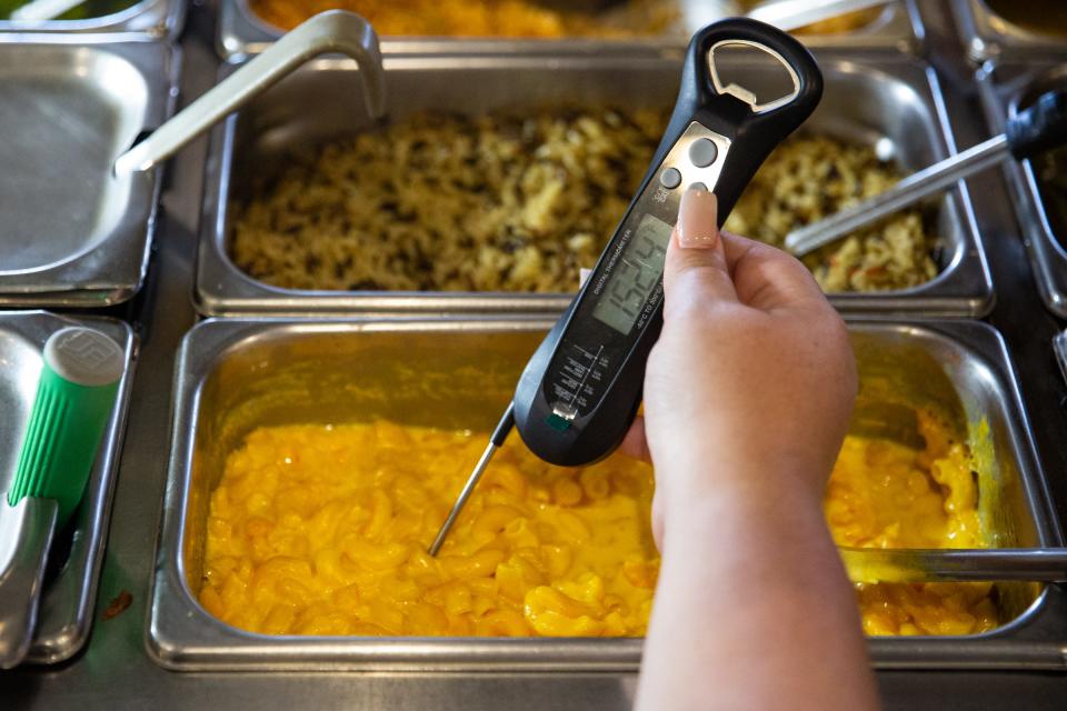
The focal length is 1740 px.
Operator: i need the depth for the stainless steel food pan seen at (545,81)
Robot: I'd estimate 75.9 centimeters.
